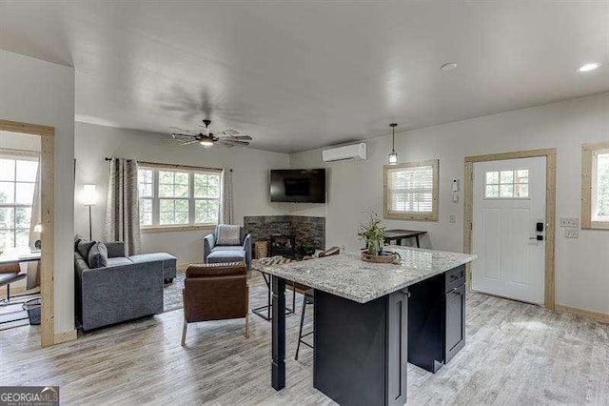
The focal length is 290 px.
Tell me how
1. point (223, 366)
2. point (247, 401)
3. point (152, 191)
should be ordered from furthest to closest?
point (152, 191), point (223, 366), point (247, 401)

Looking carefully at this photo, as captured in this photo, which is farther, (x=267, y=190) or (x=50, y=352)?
(x=267, y=190)

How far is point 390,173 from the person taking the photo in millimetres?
5648

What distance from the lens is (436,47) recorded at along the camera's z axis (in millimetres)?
2449

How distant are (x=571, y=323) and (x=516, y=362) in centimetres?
146

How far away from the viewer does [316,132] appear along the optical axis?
18.4ft

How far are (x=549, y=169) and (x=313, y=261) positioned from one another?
3481 millimetres

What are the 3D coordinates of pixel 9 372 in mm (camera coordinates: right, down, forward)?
(-2405, 1379, 2391)

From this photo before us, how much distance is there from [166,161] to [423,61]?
4.96 m

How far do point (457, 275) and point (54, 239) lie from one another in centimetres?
377

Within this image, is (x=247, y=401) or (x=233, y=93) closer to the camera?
(x=247, y=401)

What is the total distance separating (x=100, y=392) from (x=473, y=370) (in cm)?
293

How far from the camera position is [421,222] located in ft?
17.0

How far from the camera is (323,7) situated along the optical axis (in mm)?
1936

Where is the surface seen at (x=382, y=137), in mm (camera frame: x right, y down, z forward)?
(1526, -1283, 5762)

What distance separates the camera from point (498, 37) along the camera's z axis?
2.30 m

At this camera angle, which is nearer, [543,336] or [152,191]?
[543,336]

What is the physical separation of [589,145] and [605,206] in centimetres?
75

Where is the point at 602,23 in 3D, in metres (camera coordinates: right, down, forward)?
(2.16, -1.30, 2.12)

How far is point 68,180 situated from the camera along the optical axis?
114 inches

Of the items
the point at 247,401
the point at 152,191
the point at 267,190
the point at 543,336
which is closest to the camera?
the point at 247,401

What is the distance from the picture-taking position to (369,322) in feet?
6.07

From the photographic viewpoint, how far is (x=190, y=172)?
622cm
